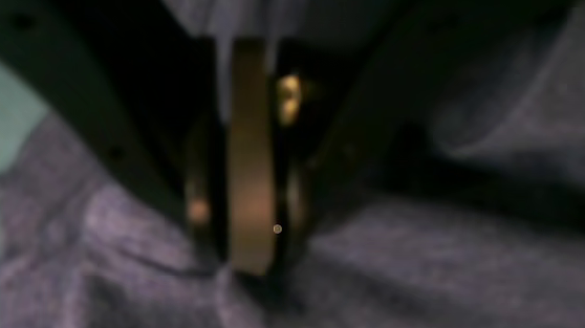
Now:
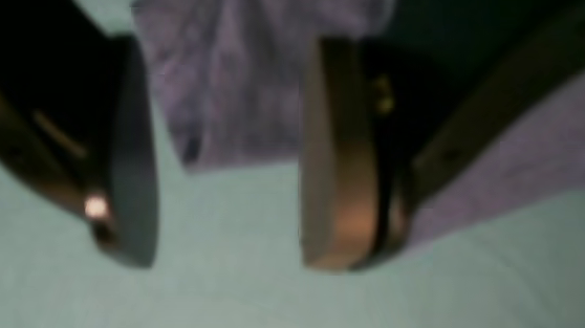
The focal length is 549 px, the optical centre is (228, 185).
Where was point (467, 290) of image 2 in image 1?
out of view
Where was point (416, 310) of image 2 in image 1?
out of view
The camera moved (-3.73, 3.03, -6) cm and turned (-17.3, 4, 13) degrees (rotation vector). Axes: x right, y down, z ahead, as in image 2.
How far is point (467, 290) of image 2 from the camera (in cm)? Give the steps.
Same point in image 1: out of view, so can't triangulate
Depth ≈ 26.5 cm
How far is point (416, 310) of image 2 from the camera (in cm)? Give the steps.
Same point in image 1: out of view, so can't triangulate
Depth ≈ 26.2 cm
